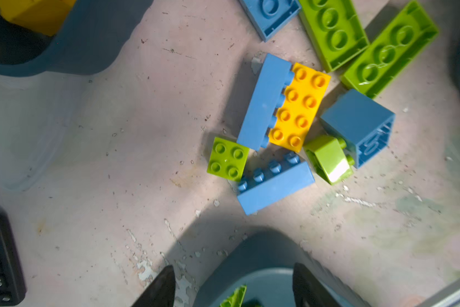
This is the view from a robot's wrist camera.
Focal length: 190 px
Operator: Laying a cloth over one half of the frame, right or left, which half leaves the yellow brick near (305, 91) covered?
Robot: right
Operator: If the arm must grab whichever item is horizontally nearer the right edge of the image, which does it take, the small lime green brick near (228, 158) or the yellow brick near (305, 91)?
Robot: the yellow brick
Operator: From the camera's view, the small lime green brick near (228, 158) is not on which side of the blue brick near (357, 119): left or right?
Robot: right
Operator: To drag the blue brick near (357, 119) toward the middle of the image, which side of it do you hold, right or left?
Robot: left
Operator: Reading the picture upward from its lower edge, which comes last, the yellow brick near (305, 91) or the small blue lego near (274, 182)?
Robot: the yellow brick
